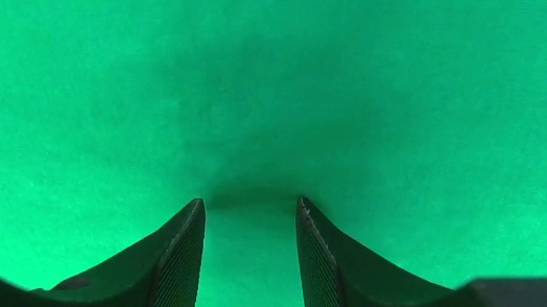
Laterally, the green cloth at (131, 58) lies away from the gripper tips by 3.7 centimetres left.
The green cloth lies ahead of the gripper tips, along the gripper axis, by 2.5 centimetres.
